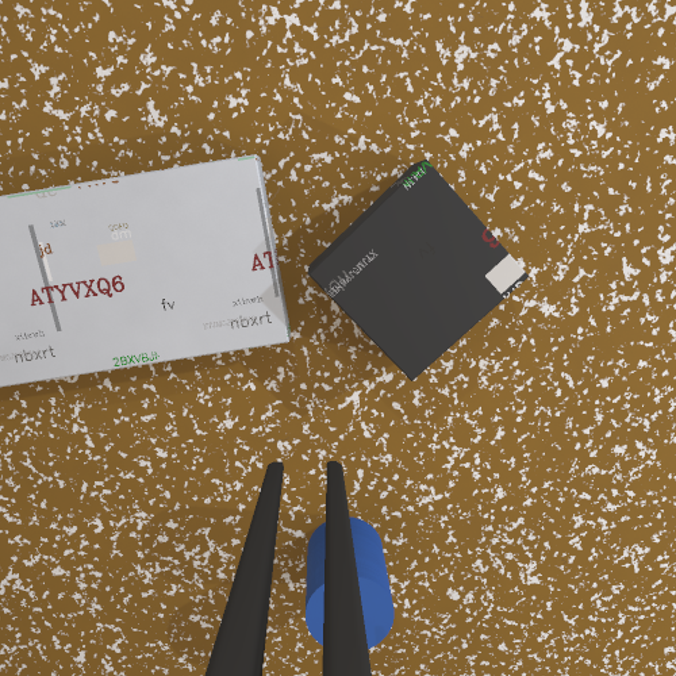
dist the cylinder near [368, 580] to point [495, 495] (inches)?
approx. 4.0 inches
How far away does the cylinder near [368, 580] sit from the point where this was shot (inches)?
approx. 11.8 inches
how much further back is point [495, 495] compared to the box near [417, 269]
Give it in inches.
approx. 2.9 inches
